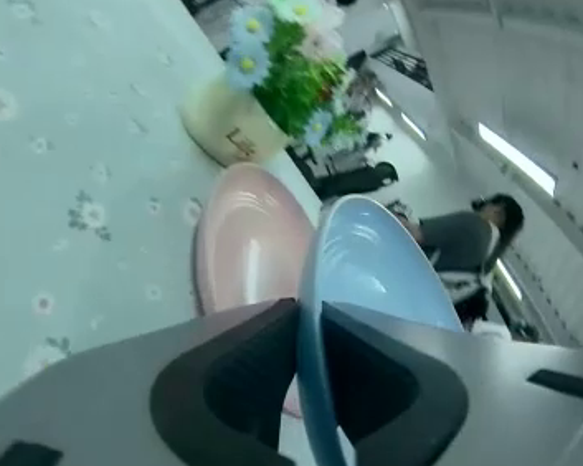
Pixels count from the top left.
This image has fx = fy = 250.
Which is closer: the spot at pixel (141, 309), the pink plate near (245, 247)? the spot at pixel (141, 309)
What is the distance between the camera and the spot at pixel (88, 83)? 5.1 inches
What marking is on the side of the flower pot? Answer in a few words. Dark lettering
What's the range from the camera to the spot at pixel (240, 35)? 5.8 inches
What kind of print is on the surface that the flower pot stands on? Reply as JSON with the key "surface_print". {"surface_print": "floral"}
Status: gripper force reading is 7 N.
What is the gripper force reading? The gripper force reading is 7 N.
Depth estimate for the spot at pixel (354, 174), please. 72.1 inches
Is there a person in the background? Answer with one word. Yes
